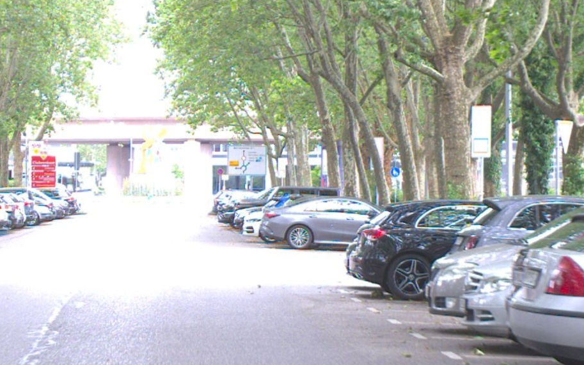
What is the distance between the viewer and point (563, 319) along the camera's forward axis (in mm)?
15742

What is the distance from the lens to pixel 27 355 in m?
19.8

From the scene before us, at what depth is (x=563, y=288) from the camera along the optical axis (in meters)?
15.9

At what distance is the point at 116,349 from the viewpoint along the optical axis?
20.7 metres

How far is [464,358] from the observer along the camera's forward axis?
65.8ft
